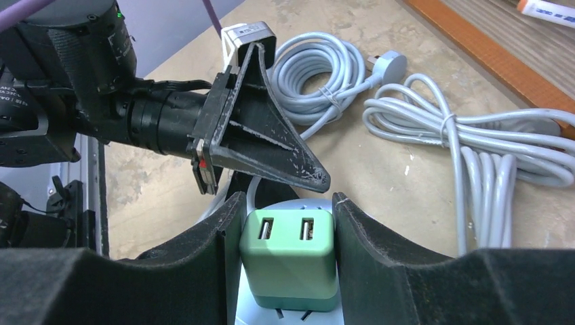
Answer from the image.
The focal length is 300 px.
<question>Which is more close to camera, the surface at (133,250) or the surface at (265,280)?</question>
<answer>The surface at (265,280), I think.</answer>
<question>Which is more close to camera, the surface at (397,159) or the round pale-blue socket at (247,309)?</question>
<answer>The round pale-blue socket at (247,309), I think.</answer>
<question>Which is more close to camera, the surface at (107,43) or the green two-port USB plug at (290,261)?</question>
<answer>The green two-port USB plug at (290,261), I think.</answer>
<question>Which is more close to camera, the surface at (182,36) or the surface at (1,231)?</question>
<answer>The surface at (1,231), I think.</answer>
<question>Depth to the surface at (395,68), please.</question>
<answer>Somewhere near 12.0 inches.</answer>
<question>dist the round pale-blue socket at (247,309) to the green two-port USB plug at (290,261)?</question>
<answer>The distance is about 1.5 inches.</answer>
